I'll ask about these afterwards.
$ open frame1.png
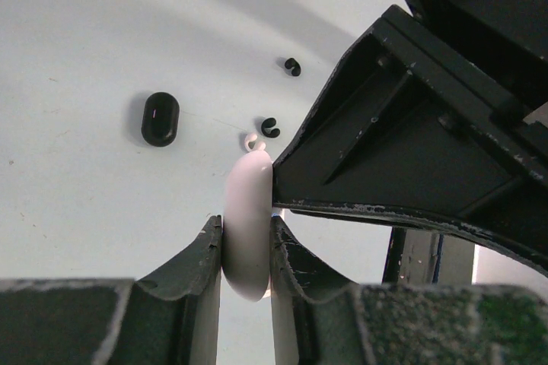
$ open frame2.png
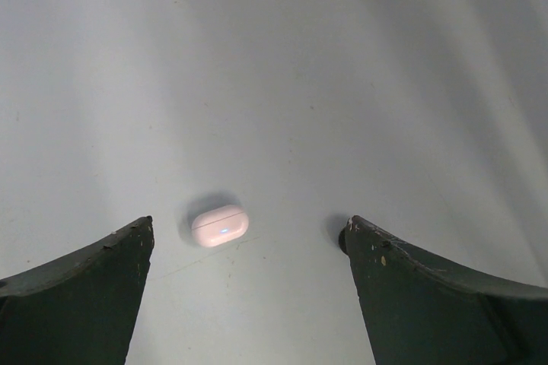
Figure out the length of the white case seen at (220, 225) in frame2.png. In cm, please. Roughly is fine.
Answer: 7
